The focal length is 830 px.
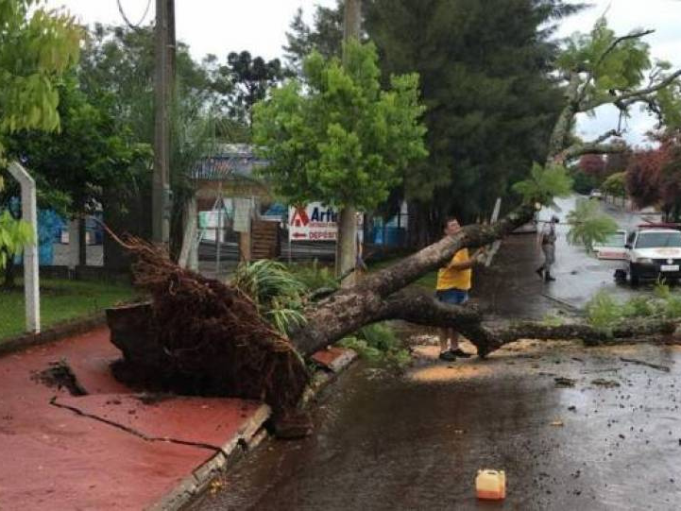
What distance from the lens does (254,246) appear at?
79.5 feet

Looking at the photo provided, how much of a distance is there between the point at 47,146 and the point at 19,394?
7174mm

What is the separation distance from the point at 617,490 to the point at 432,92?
1956 cm

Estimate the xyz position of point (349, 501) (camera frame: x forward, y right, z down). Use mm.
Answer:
(5670, 58, 1671)

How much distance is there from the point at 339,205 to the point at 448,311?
4.67 meters

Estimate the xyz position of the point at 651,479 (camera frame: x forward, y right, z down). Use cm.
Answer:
(604, 224, 161)

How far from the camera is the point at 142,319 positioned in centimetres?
831

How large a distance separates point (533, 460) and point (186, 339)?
3.33m

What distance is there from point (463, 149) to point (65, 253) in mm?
11921

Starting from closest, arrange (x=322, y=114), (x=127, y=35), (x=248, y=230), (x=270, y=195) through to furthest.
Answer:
(x=322, y=114) < (x=270, y=195) < (x=248, y=230) < (x=127, y=35)

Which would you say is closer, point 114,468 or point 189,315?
point 114,468

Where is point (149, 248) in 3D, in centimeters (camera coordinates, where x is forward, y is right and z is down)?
(804, -185, -6)

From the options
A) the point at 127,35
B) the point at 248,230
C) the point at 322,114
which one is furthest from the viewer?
the point at 127,35

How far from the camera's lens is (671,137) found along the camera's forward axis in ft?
145

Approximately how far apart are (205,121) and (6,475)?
11893 mm

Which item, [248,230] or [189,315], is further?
[248,230]

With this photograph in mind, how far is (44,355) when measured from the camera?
32.0 ft

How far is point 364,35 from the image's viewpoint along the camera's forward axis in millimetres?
26952

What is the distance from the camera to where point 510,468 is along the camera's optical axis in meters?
6.35

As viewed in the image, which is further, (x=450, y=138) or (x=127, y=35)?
(x=127, y=35)

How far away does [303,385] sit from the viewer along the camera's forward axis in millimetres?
7921

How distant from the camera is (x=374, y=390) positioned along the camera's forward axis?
9445 mm

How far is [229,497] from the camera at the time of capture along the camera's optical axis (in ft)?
19.1
